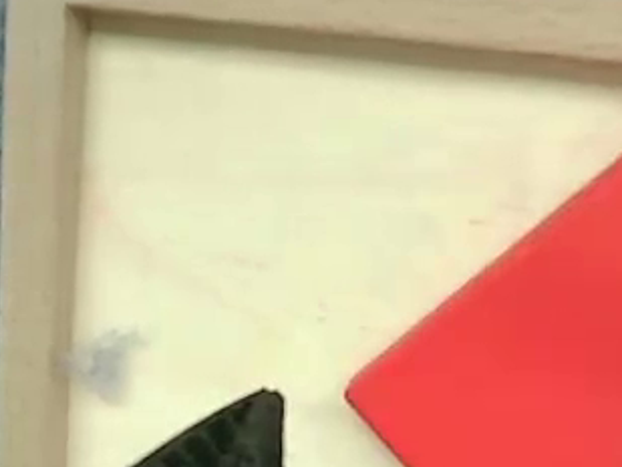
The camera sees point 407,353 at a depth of 14 cm.
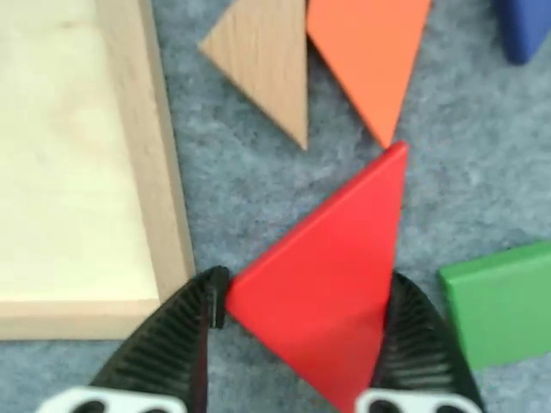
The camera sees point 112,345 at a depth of 13 cm.
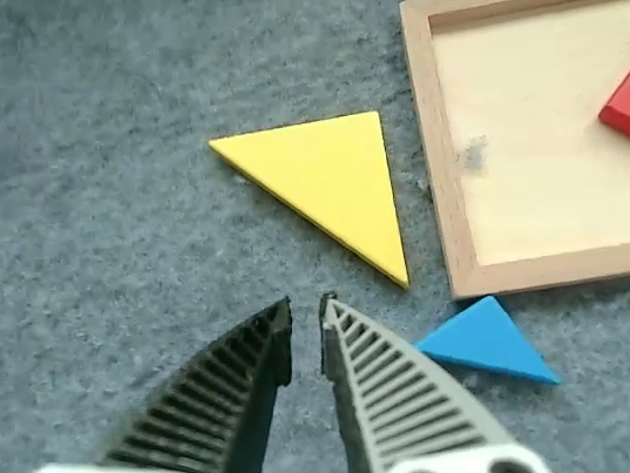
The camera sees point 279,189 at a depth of 20 cm.
